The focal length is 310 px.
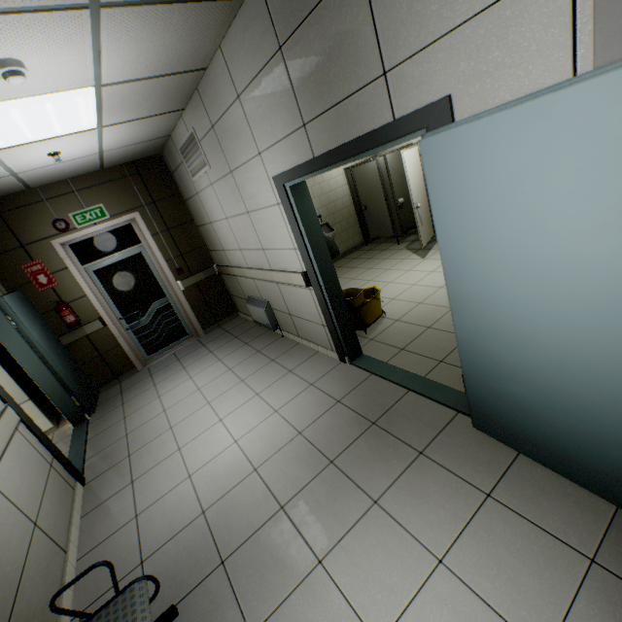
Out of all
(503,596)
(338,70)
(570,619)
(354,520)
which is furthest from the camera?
(354,520)

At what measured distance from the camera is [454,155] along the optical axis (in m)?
1.47

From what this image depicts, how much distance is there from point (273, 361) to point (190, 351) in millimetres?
2239

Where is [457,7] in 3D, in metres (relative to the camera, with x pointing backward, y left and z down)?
(-1.29, -0.61, -1.26)

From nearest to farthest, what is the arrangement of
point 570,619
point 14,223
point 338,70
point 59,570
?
point 570,619, point 338,70, point 59,570, point 14,223

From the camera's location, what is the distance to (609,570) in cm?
147

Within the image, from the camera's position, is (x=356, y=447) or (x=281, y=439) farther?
(x=281, y=439)

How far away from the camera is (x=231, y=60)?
8.66 feet

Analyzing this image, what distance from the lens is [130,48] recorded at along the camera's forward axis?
2.21m

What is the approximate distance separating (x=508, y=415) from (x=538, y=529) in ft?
1.96

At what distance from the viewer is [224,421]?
3.53 metres

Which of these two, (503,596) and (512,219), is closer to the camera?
(512,219)

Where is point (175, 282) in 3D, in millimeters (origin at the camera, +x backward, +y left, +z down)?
(-5855, 2553, -540)

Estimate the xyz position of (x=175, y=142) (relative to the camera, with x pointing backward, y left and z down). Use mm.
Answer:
(-4660, 2032, -2527)

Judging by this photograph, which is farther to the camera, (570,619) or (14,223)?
(14,223)

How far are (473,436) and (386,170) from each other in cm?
580

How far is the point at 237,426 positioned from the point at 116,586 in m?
1.70

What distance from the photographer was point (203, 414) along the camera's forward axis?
379 centimetres

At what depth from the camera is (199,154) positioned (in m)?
4.11

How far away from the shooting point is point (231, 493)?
260 centimetres

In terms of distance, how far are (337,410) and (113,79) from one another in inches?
136

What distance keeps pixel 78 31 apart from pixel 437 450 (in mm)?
3607

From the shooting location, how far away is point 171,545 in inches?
93.0
